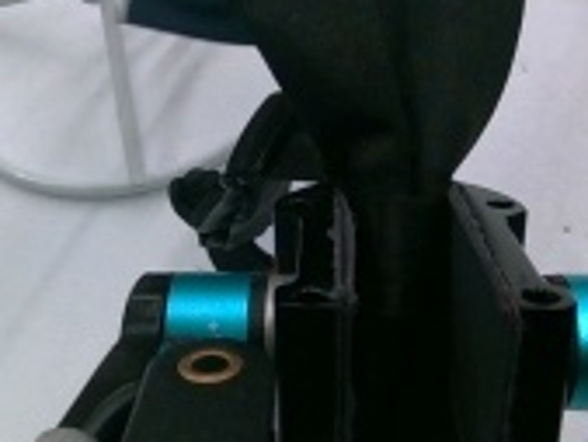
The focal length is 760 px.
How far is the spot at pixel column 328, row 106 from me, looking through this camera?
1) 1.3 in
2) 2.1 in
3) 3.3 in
3
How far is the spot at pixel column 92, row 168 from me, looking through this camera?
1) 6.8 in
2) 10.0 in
2
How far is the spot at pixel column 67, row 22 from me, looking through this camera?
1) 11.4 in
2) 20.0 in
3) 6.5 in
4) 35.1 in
1
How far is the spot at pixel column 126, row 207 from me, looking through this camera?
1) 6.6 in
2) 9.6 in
2
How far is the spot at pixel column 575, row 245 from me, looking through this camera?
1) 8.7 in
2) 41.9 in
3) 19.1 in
1
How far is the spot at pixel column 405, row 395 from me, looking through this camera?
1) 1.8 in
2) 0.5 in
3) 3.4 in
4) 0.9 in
3
